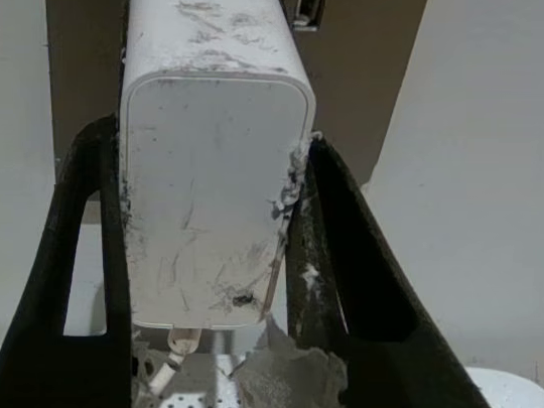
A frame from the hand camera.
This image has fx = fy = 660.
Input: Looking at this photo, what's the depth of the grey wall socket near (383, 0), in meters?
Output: approx. 0.157 m
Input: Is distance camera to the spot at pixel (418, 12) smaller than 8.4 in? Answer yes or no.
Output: yes
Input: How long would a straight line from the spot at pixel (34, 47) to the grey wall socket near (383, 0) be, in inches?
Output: approx. 3.4 in
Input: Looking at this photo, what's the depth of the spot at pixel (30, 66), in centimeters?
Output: approx. 16.1 cm
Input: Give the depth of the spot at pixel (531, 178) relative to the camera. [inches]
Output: approx. 8.4 in
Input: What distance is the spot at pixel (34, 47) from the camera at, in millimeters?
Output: approx. 158 mm
